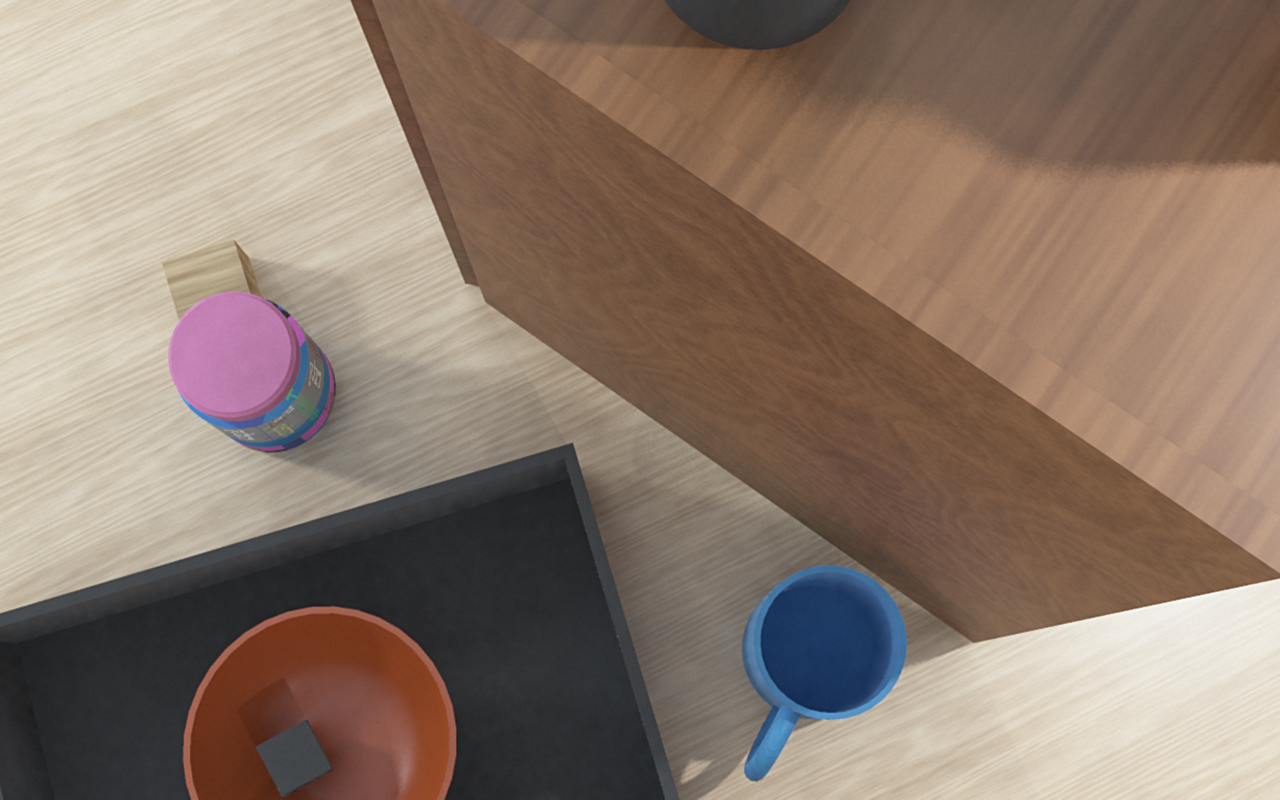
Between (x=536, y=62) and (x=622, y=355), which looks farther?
(x=622, y=355)

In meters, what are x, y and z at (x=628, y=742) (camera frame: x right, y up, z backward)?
(-0.006, -0.170, -0.903)

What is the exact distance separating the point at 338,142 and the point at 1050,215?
1.795 ft

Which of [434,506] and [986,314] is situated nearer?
[986,314]

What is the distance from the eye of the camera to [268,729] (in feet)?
2.861

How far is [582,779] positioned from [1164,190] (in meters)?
0.506

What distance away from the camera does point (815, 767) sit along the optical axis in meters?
0.904

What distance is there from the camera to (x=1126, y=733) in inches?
35.69

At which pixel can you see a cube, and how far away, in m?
(294,758), 0.842 m

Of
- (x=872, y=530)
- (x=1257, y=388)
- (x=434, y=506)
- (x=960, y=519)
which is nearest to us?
(x=1257, y=388)

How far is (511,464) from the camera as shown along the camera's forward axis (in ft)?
2.801

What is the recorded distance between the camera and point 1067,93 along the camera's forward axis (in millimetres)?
495

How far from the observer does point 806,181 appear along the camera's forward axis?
49.1 centimetres

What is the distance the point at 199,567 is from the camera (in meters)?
0.846

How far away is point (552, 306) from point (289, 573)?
210 millimetres

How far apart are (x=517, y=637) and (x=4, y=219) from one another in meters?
0.346

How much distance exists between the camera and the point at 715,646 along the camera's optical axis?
0.914 m

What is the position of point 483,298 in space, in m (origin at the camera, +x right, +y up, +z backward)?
(-0.081, 0.053, -0.944)
